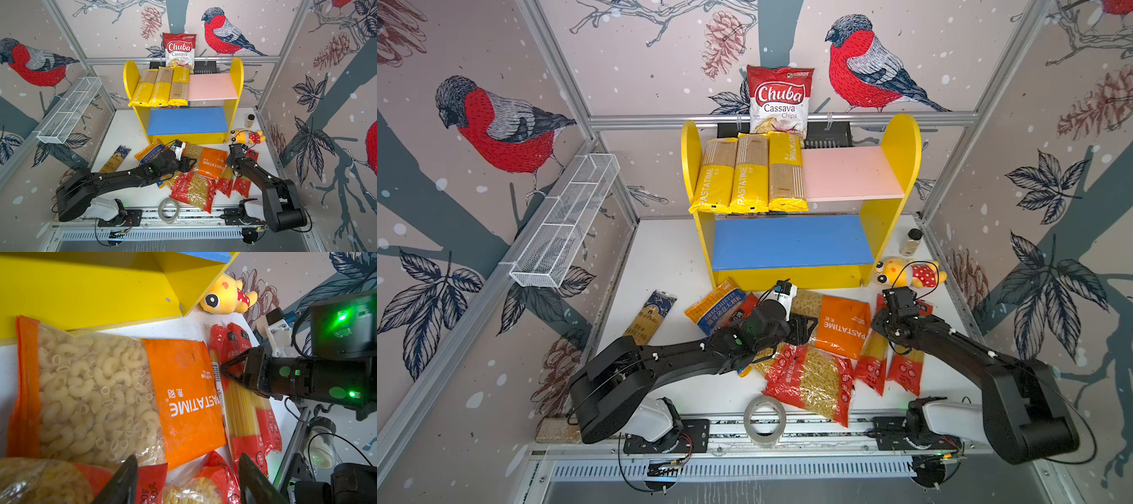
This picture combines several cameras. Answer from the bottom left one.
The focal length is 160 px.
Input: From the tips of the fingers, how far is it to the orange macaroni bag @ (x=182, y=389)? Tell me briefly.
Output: Approximately 5.5 inches.
